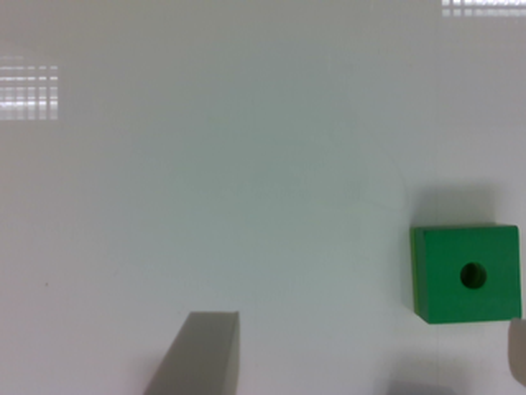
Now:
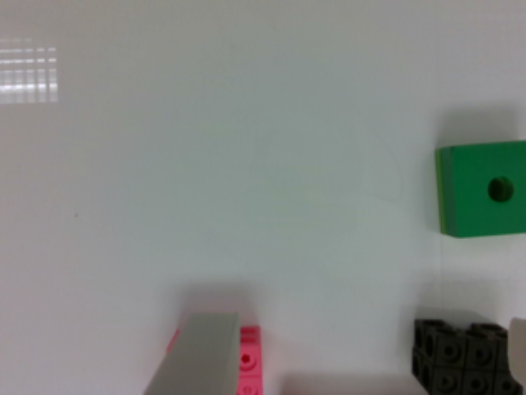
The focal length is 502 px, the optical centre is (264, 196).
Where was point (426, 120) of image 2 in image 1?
[403, 197]
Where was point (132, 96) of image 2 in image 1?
[107, 160]
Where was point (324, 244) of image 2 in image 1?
[295, 317]
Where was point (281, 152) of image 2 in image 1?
[256, 222]
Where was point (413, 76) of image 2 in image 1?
[391, 152]
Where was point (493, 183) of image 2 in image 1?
[467, 268]
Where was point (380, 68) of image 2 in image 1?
[358, 142]
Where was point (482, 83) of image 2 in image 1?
[461, 162]
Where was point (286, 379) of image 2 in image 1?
out of view
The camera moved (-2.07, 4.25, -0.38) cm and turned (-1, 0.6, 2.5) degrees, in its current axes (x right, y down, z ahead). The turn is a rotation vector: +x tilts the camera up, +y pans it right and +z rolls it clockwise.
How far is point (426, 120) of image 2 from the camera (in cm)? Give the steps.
Same point in image 1: (403, 197)
Lens distortion: small
Corrected for the turn = (403, 197) rotated by (1, -0.6, -2.5) degrees = (397, 182)
Parallax in y = 182 − 120 = 62 px
Pixels from centre = 182 − 196 = -14 px
Depth = (focal length × move down − pixels from centre × move ahead) / parallax = (502 × 4.25 − (-14) × (-0.38)) / 62 = (2133.5 − 5.32) / 62 = 2128.18 / 62 = 34.3 cm
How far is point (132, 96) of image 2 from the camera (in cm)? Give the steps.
Same point in image 1: (107, 160)
Lens distortion: small
Corrected for the turn = (107, 160) rotated by (1, -0.6, -2.5) degrees = (99, 158)
Parallax in y = 158 − 96 = 62 px
Pixels from centre = 158 − 196 = -38 px
Depth = (focal length × move down − pixels from centre × move ahead) / parallax = (502 × 4.25 − (-38) × (-0.38)) / 62 = (2133.5 − 14.44) / 62 = 2119.06 / 62 = 34.2 cm
